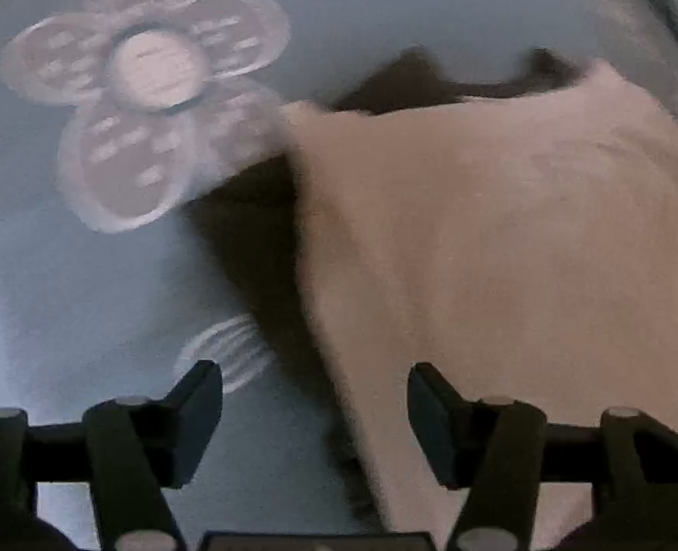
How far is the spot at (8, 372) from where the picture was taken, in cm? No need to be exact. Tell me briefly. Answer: In camera coordinates, the spot at (8, 372) has a depth of 18cm.
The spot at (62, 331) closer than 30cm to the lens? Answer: Yep.
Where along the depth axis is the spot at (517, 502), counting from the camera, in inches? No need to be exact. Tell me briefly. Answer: The z-distance from the camera to the spot at (517, 502) is 3in.
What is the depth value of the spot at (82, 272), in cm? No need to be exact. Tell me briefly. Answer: Looking through the camera, the spot at (82, 272) is about 20cm away.
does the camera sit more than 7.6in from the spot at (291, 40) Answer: Yep.
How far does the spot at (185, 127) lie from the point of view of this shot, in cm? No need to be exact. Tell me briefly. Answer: Along the camera's viewing axis, the spot at (185, 127) is 25cm out.
